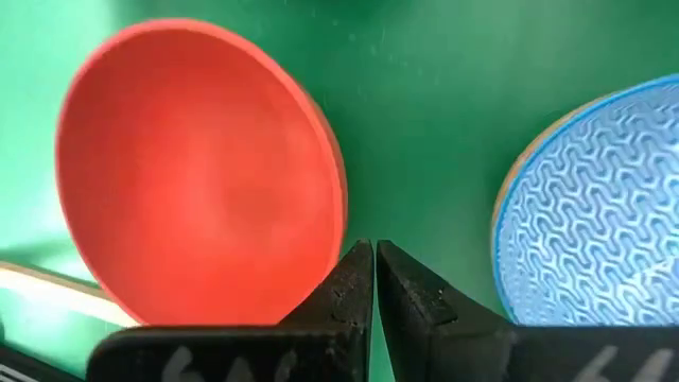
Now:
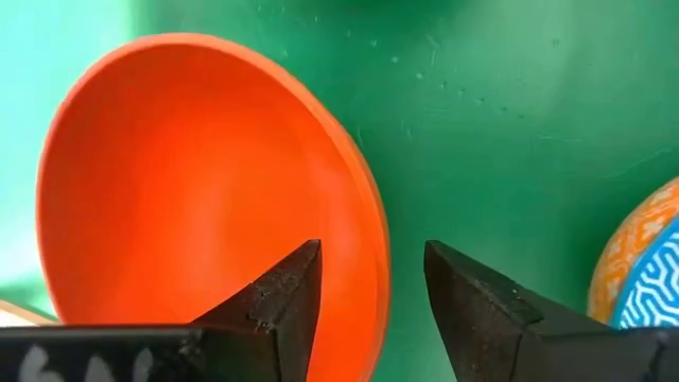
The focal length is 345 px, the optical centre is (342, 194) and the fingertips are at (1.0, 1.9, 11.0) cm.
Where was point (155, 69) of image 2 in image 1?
[155, 53]
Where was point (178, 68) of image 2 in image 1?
[174, 51]
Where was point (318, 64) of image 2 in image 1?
[287, 41]
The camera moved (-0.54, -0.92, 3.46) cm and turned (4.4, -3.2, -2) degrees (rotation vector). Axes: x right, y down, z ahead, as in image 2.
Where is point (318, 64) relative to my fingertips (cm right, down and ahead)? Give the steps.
Match in image 1: (287, 41)
Lens distortion: small
Corrected for the turn = (287, 41) rotated by (-4.4, 3.2, 2) degrees = (313, 71)
Disparity in y = 71 − 64 = 7 px, too small to triangulate
Depth by eye ≈ 16.5 cm
Right of the camera = (x − centre x) × depth ÷ focal length = (318 − 342) × 16.5 ÷ 345 = -1.1 cm
Down from the camera = (y − centre y) × depth ÷ focal length = (64 − 194) × 16.5 ÷ 345 = -6.2 cm
Offset = (right, down, depth) − fingertips = (-1.1, -6.2, 16.5) − (1.0, 1.9, 11.0) = (-2.1, -8.1, 5.5) cm
Would the fingertips close on that exact spot? no
